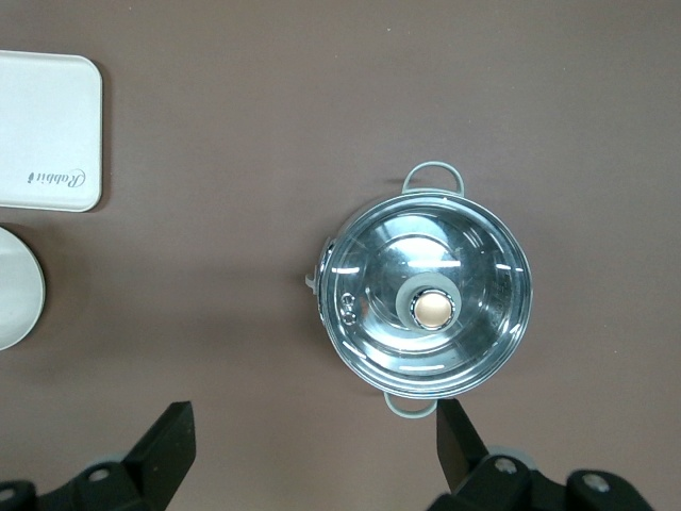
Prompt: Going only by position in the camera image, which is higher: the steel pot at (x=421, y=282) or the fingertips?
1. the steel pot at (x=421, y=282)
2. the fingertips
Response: 1

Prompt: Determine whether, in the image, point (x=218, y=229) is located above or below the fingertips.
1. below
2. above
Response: 2

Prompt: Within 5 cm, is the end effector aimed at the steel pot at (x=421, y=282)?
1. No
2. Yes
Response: 1

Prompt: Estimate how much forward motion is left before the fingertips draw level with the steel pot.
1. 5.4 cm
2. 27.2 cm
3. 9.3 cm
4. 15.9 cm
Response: 2

